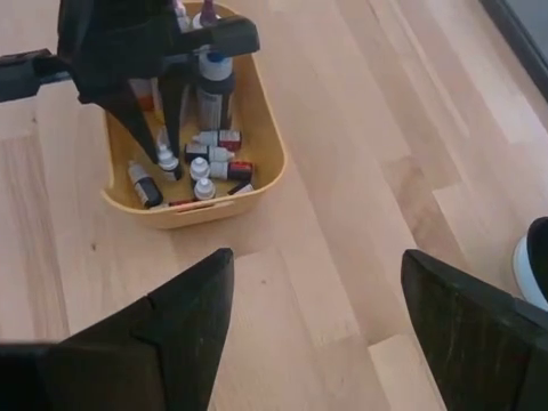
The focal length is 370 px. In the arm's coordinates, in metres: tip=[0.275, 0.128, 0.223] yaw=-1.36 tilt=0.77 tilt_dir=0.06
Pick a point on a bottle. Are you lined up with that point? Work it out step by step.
Bottle: pixel (226, 138)
Going straight down, the gripper lands at: (265, 330)
Offset right in the picture ≈ -0.044 m
Offset up in the picture ≈ 0.180 m
Picture right, in the arm's axes = (cos(yaw), sin(yaw)) = (cos(-1.36), sin(-1.36)) = (0.209, -0.978)
Picture up, in the arm's axes = (-sin(yaw), cos(yaw)) = (0.978, 0.209)
Move = offset right × picture right + offset up × picture up = -0.044 × (0.209, -0.978) + 0.180 × (0.978, 0.209) = (0.167, 0.081) m
Goal = tip + move = (0.275, 0.128) + (0.167, 0.081) = (0.442, 0.209) m
Length of the move = √(0.167² + 0.081²) = 0.186 m
Lined up (within 0.02 m)? 0.186 ≥ 0.02, so no
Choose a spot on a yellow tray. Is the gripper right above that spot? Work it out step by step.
Yellow tray: pixel (262, 152)
Going straight down, the gripper lands at: (265, 330)
Offset right in the picture ≈ -0.010 m
Offset up in the picture ≈ 0.161 m
Picture right, in the arm's axes = (cos(yaw), sin(yaw)) = (cos(-1.36), sin(-1.36)) = (0.209, -0.978)
Picture up, in the arm's axes = (-sin(yaw), cos(yaw)) = (0.978, 0.209)
Move = offset right × picture right + offset up × picture up = -0.010 × (0.209, -0.978) + 0.161 × (0.978, 0.209) = (0.155, 0.043) m
Goal = tip + move = (0.275, 0.128) + (0.155, 0.043) = (0.430, 0.171) m
Length of the move = √(0.155² + 0.043²) = 0.161 m
Lined up (within 0.02 m)? 0.161 ≥ 0.02, so no
